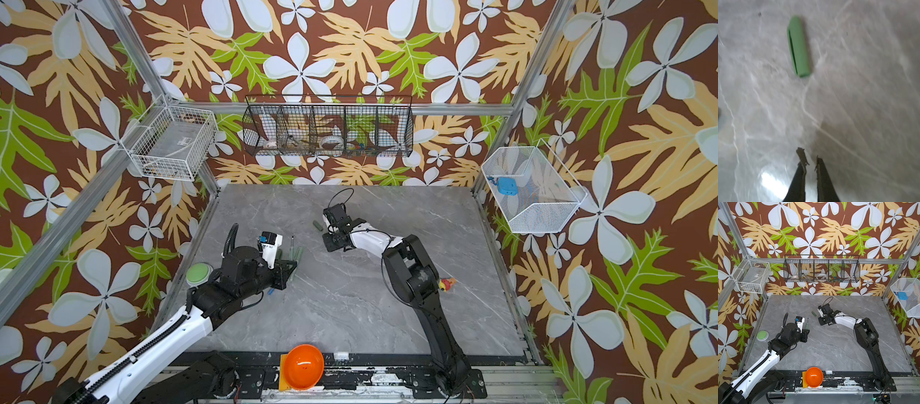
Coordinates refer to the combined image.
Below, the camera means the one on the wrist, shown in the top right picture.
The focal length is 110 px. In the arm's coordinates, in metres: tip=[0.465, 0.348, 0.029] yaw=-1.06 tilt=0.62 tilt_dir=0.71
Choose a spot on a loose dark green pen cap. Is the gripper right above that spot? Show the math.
Loose dark green pen cap: at (798, 46)
Where the gripper would land: (810, 158)
Error right in the picture ≈ -0.010 m
Error up in the picture ≈ 0.103 m
Picture right, in the arm's axes = (cos(yaw), sin(yaw)) = (cos(-1.06), sin(-1.06)) = (0.489, -0.872)
Picture up, in the arm's axes = (-sin(yaw), cos(yaw)) = (0.872, 0.489)
Move = error right · picture right + error up · picture up = -0.010 · (0.489, -0.872) + 0.103 · (0.872, 0.489) = (0.085, 0.059) m
Goal = tip + move = (0.465, 0.348) + (0.085, 0.059) = (0.550, 0.407) m
Distance to move = √(0.085² + 0.059²) = 0.103 m
Lined up (within 0.02 m)? 0.103 ≥ 0.02, so no
